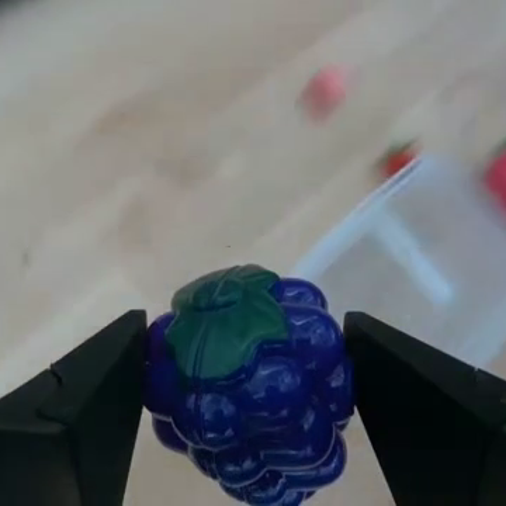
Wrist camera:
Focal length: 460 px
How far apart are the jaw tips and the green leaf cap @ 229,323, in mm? About 19 millimeters
